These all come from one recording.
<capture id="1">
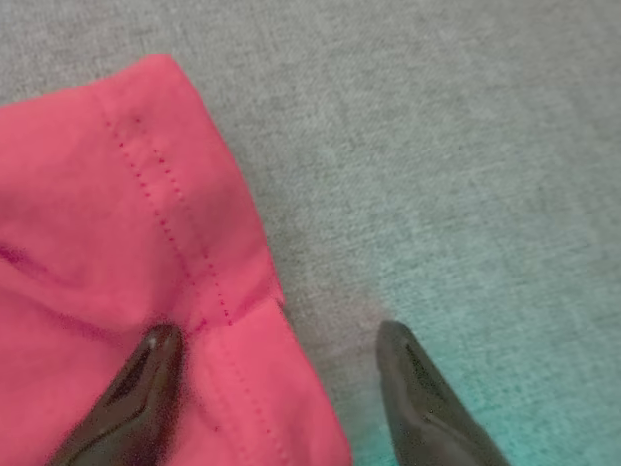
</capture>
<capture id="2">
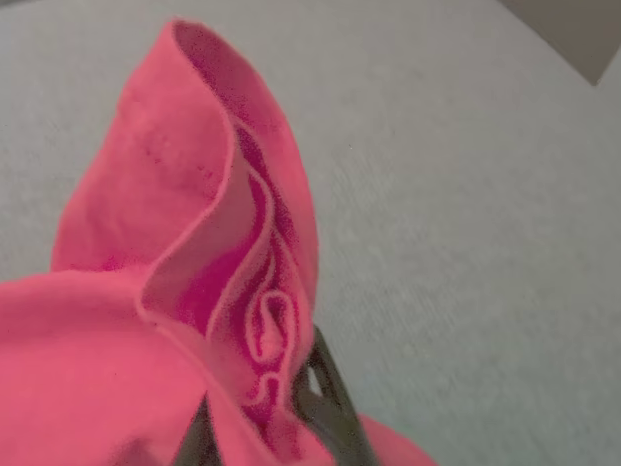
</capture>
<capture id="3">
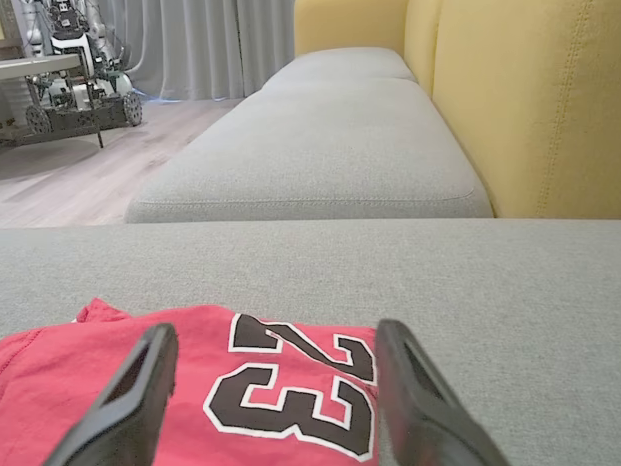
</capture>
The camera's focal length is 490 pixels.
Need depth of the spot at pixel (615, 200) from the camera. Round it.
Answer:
0.59m
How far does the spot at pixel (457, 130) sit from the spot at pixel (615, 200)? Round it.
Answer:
0.46m
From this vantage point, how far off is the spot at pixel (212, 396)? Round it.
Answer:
0.21m
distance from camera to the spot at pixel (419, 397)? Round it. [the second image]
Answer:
0.20m
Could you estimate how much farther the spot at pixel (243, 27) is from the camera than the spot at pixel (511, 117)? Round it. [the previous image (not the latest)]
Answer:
0.05m
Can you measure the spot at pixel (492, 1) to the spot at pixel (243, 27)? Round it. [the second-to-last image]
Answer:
0.18m
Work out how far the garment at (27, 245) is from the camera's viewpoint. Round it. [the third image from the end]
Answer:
0.10m
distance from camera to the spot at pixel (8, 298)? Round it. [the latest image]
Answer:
0.38m
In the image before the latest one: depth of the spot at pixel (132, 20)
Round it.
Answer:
0.35m
